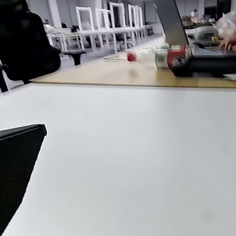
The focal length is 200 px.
Between point (32, 128) and point (165, 65), the one closer to the camera is point (32, 128).
Between point (158, 63) and point (187, 56), the one closer to the camera is point (187, 56).
Point (187, 56) and point (158, 63) sit about 10.7 cm from each other.
